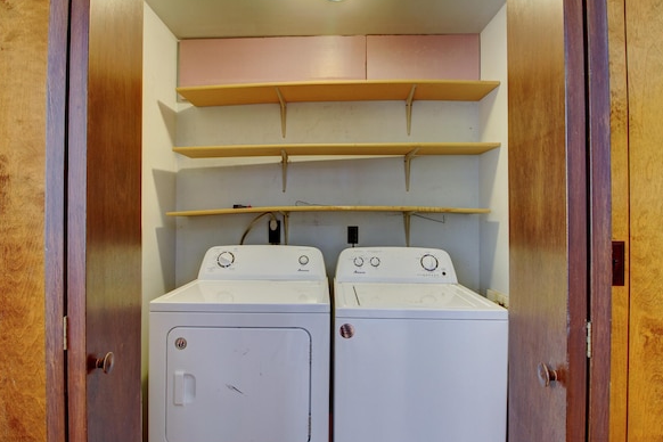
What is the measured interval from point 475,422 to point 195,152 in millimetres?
1994

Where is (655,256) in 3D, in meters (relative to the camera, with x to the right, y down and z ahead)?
(0.63, 0.07, 0.64)

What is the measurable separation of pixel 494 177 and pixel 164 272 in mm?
2132

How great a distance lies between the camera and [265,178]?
2.24m

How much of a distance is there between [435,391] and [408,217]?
1.09 metres

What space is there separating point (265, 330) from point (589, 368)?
109 cm

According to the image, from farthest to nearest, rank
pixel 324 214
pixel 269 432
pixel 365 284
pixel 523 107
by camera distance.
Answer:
pixel 324 214 > pixel 365 284 > pixel 269 432 > pixel 523 107

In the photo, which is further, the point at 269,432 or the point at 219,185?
the point at 219,185

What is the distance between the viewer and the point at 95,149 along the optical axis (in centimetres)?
64

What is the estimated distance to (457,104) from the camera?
2180mm

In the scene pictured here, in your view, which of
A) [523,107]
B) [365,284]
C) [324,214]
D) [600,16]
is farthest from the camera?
[324,214]

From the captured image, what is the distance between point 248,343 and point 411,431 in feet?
2.49

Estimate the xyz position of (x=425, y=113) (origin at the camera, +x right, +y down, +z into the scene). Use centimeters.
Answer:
(62, -71, 219)

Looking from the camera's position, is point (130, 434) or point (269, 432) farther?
point (269, 432)

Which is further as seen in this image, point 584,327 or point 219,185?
point 219,185

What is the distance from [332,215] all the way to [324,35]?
1.17 meters

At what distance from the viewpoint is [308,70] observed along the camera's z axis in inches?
84.7

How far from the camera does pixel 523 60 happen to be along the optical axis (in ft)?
2.50

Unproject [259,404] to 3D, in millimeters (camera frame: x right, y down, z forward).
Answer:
(-296, 754, 1352)

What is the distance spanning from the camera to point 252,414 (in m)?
1.35

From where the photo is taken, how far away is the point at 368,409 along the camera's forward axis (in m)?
1.36

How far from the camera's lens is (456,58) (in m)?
2.12

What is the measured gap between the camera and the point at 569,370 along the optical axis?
0.60 metres
